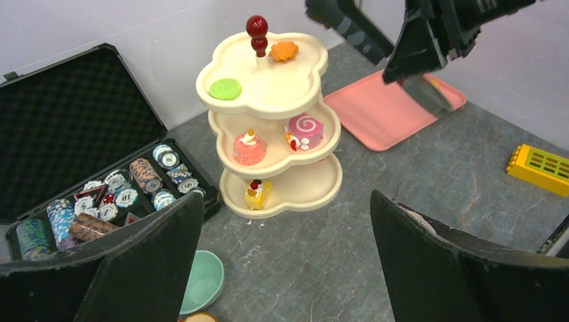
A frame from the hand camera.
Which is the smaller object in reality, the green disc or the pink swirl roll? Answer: green disc
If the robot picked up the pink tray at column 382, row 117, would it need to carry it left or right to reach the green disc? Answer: left
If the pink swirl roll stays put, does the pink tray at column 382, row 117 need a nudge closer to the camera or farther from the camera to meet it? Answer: closer
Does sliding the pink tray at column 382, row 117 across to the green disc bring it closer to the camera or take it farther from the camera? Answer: closer
